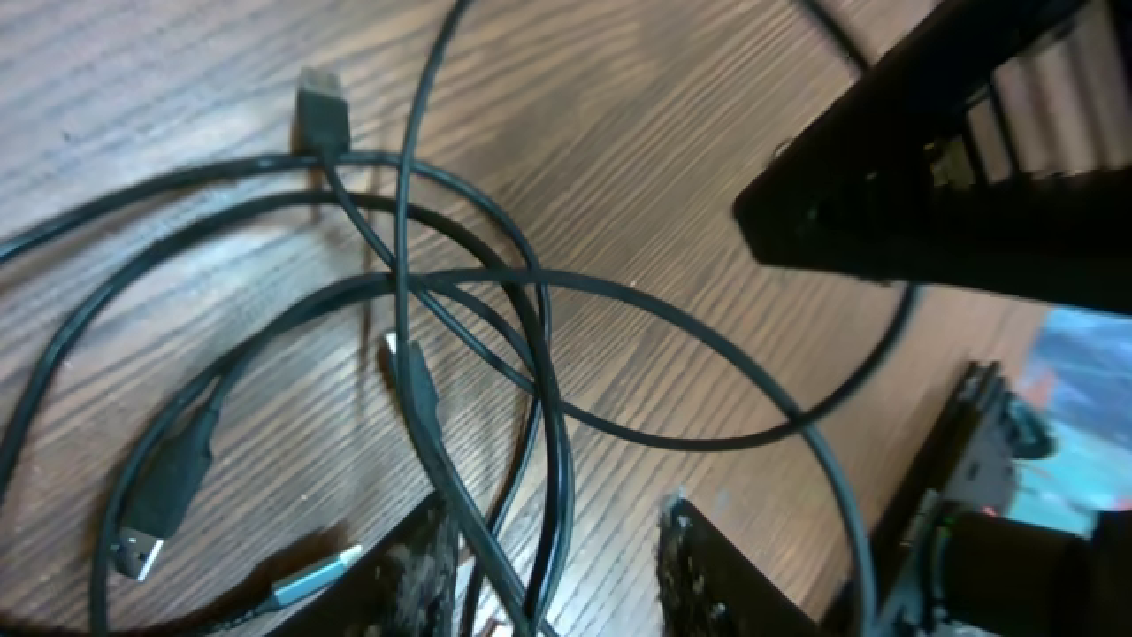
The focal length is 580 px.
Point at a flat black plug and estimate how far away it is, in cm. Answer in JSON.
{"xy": [322, 115], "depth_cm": 18.4}
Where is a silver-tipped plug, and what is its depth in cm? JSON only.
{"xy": [145, 528], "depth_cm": 16.3}
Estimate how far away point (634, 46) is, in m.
0.27
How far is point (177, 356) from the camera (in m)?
0.17
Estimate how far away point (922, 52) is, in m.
0.08
